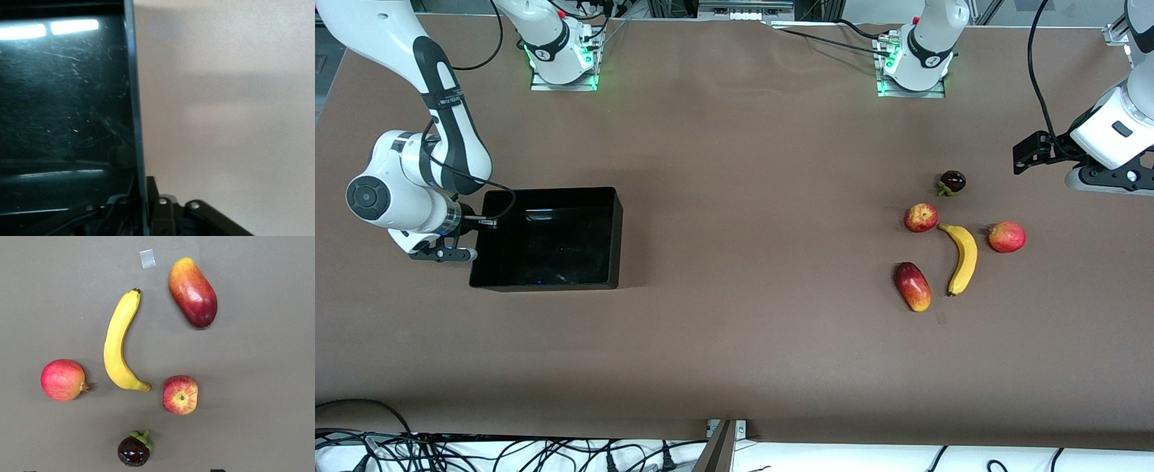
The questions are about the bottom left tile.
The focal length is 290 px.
Any idea how wide the red-orange round fruit located at [61, 380] is? Roughly is fine.
3 inches

From the camera, how far is the red-orange round fruit located at [61, 380]? Roughly is fine.
20 inches

Estimate how far the apple located at [181, 395] lies from the green cap located at [141, 437] in the physical scene. Roughly is fine.
5 inches

